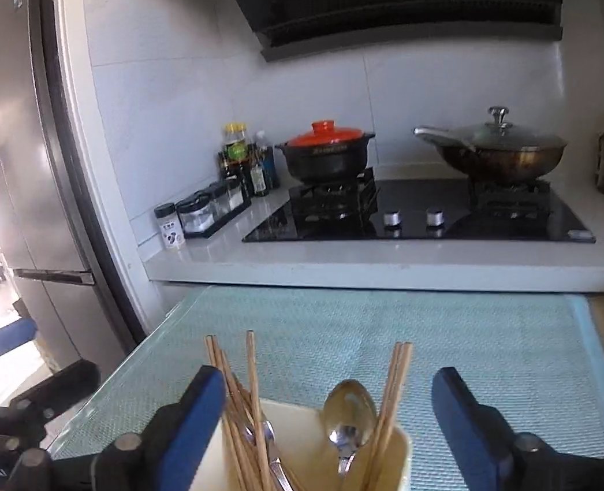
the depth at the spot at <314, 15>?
Its depth is about 82.2 centimeters.
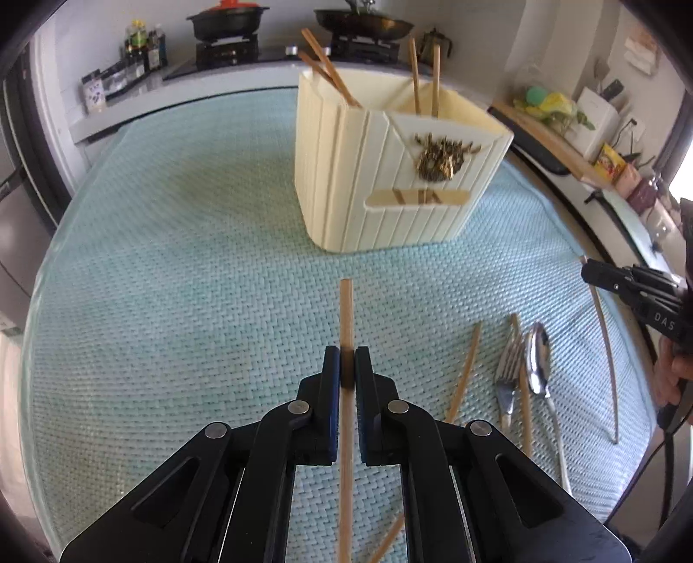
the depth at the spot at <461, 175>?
Its depth is about 19.4 centimeters.
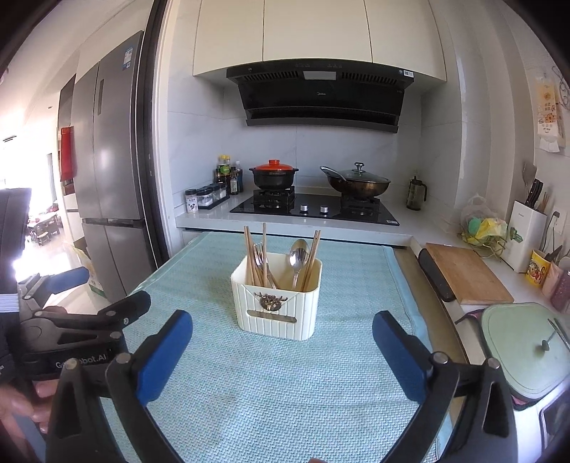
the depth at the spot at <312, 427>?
Its depth is about 23.7 centimeters.
